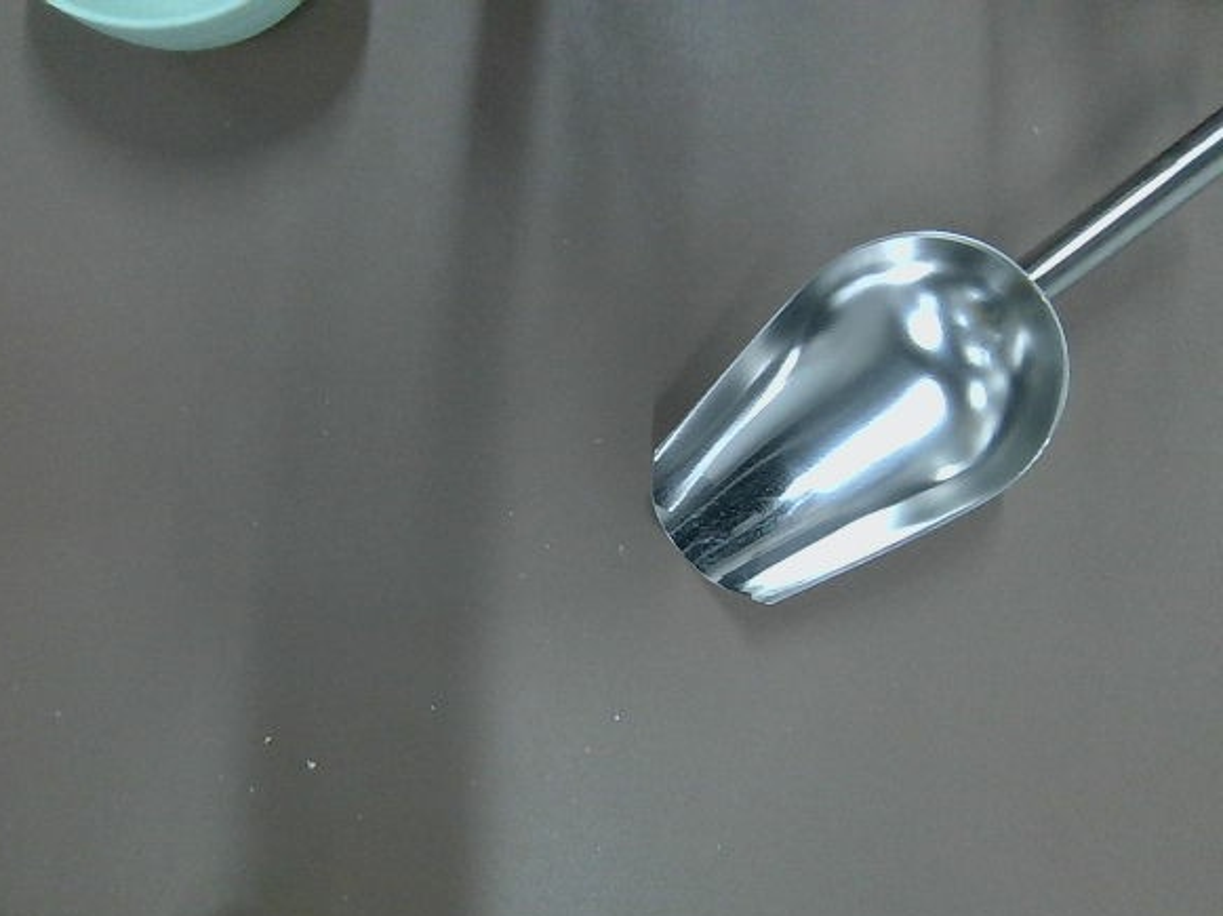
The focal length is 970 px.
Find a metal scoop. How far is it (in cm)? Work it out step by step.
Location: (866, 411)
Endpoints: (900, 235), (1019, 474)
Apparent span = √((1019 - 900)² + (474 - 235)²) = 267 px
True span ≈ 9.0 cm
Distance from the camera = focal length × true span / apparent span = 970 × 9.0 / 267 = 32.7 cm
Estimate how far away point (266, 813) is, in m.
0.369
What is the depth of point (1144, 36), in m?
0.367
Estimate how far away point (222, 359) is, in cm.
37.4
